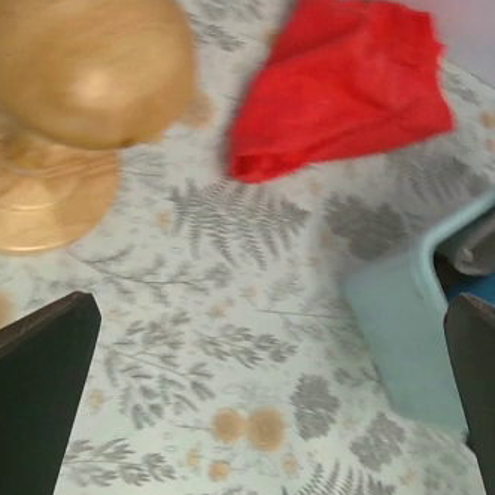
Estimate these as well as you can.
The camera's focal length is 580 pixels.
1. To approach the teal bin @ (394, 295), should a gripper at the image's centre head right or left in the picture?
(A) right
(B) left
A
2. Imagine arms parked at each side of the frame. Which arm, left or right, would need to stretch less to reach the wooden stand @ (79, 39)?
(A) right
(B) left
B
